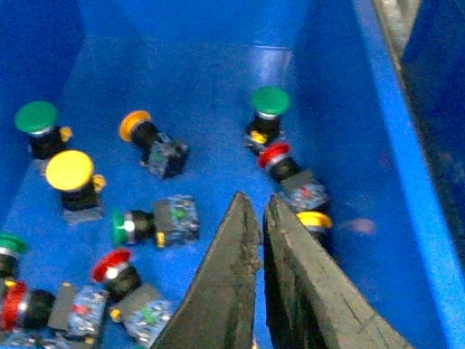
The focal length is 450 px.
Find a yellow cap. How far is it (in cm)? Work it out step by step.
Pixel: (69, 171)
Endpoints: (53, 187), (85, 154)
Span in pixels = √((85 - 53)² + (187 - 154)²) = 46 px
Physical span ≈ 4.0 cm
Depth = focal length × physical span / span in pixels = 450 × 4.0 / 46 = 39.1 cm
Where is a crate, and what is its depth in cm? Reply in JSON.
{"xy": [114, 17], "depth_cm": 62.1}
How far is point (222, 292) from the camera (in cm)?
6.8
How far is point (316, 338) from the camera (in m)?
0.064
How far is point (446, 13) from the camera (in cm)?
46.4
